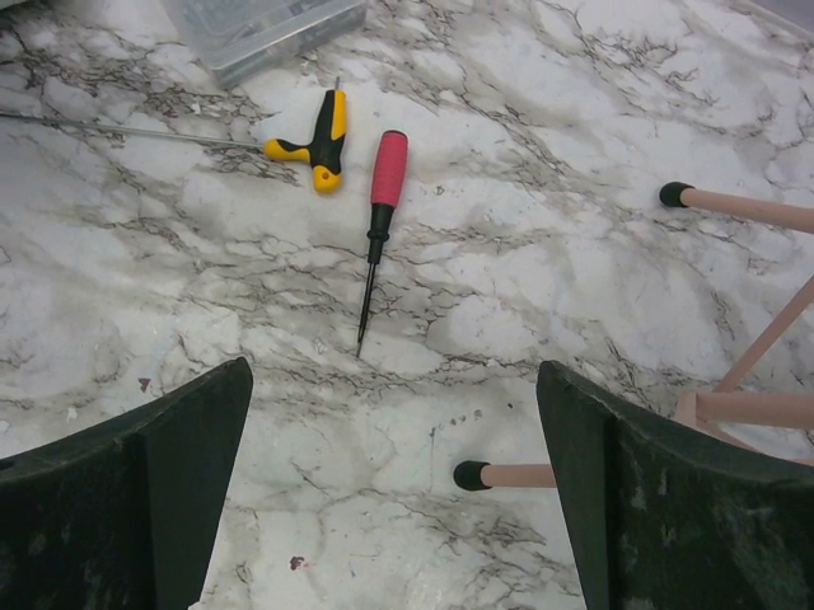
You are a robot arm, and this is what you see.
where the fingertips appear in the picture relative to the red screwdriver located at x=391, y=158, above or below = below
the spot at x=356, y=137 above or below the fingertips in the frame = above
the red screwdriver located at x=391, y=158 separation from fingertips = 23.8 cm
